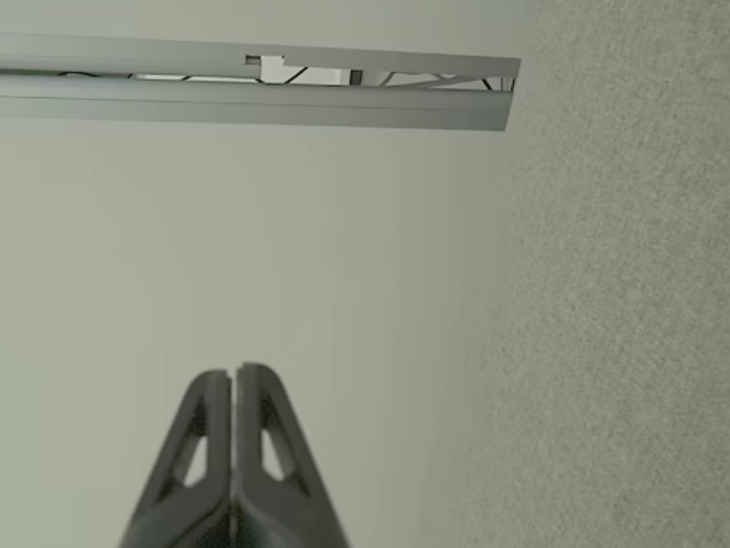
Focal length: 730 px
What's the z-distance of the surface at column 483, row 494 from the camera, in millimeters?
398 mm.
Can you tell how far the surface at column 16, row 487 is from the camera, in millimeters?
865 mm.
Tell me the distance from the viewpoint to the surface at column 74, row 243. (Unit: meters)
0.733 m.
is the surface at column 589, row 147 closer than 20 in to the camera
Yes.
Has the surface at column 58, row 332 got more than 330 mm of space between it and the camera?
Yes.
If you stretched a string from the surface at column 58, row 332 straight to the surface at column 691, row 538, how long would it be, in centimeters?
71.0 cm.
